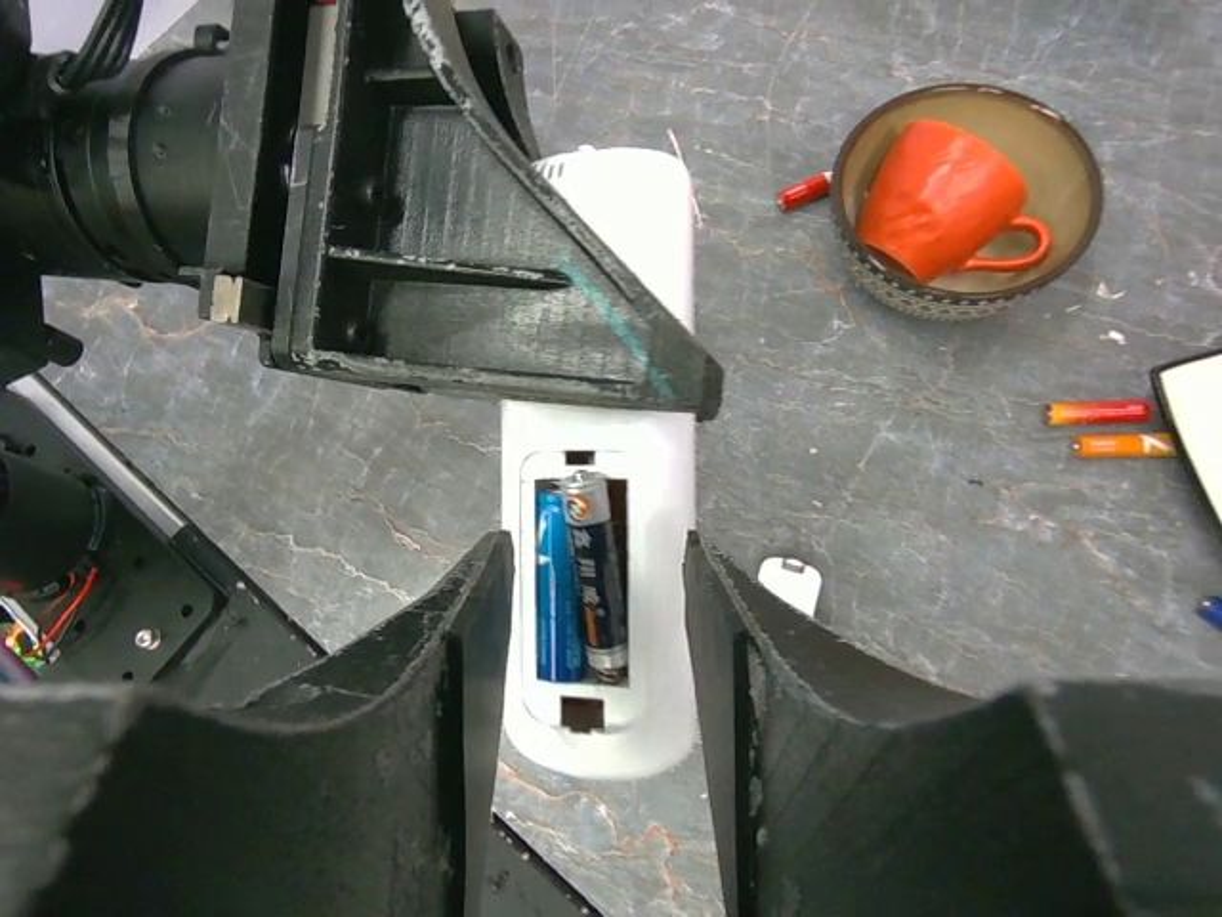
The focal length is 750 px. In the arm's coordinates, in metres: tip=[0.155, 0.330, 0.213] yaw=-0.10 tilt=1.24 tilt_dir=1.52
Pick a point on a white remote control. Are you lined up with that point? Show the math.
White remote control: pixel (650, 499)
Where the gripper would land if lowered straight down: (603, 562)
Gap right in the image ≈ 0.010 m
Gap up in the image ≈ 0.013 m
Image right, in the arm's axes = (cos(yaw), sin(yaw)) = (cos(-0.10), sin(-0.10)) = (0.995, -0.100)
Image up, in the arm's axes = (-sin(yaw), cos(yaw)) = (0.100, 0.995)
Move = gap right × image right + gap up × image up = 0.010 × (0.995, -0.100) + 0.013 × (0.100, 0.995) = (0.011, 0.012) m
New position = tip + move = (0.155, 0.330) + (0.011, 0.012) = (0.166, 0.342) m
Length of the move = √(0.011² + 0.012²) = 0.016 m
Lined up (within 0.02 m)? 0.016 < 0.02, so yes
